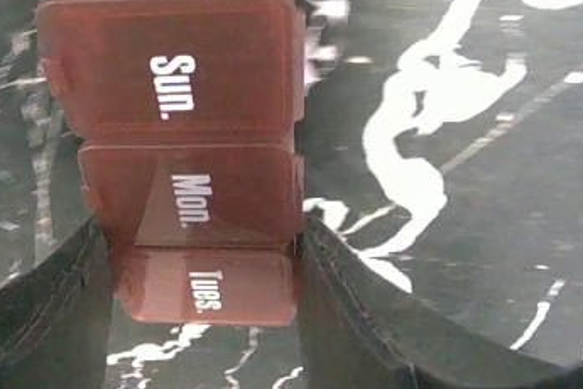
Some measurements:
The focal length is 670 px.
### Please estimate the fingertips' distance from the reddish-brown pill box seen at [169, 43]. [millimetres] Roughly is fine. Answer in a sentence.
The separation between the fingertips and the reddish-brown pill box seen at [169, 43] measures 61 millimeters.

